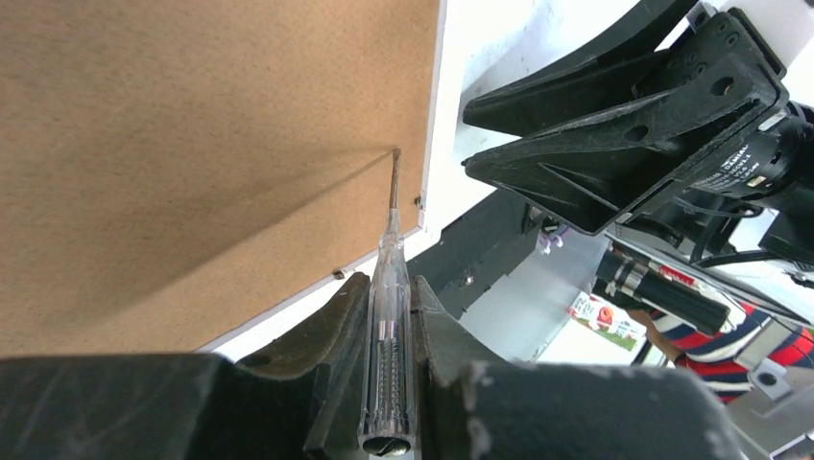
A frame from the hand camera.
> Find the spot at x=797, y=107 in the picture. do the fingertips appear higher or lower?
Lower
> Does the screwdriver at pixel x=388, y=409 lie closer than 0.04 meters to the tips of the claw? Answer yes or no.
No
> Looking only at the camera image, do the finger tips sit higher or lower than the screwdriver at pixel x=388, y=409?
Higher
